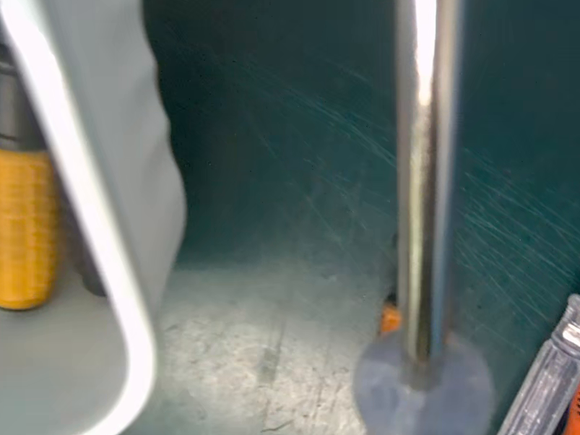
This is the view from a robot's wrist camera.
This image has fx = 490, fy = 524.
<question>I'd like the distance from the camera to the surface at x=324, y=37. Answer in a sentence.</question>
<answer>From where the picture was taken, the surface at x=324, y=37 is about 6.8 inches away.</answer>
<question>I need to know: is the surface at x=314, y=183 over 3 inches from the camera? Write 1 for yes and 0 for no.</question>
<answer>1</answer>
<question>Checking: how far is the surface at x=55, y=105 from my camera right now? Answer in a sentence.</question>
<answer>The distance between the lens and the surface at x=55, y=105 is 3.5 inches.</answer>
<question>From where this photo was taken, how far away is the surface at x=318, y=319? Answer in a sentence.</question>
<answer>Along the camera's viewing axis, the surface at x=318, y=319 is 7.2 inches out.</answer>
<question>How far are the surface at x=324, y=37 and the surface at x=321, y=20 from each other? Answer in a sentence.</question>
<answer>The segment joining the surface at x=324, y=37 and the surface at x=321, y=20 has a length of 0.2 inches.</answer>
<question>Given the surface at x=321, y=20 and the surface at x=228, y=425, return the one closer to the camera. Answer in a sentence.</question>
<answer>Of the surface at x=321, y=20 and the surface at x=228, y=425, nearest the camera position is the surface at x=321, y=20.</answer>
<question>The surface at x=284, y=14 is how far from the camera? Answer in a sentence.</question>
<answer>Measured from the camera, the surface at x=284, y=14 is 6.9 inches away.</answer>
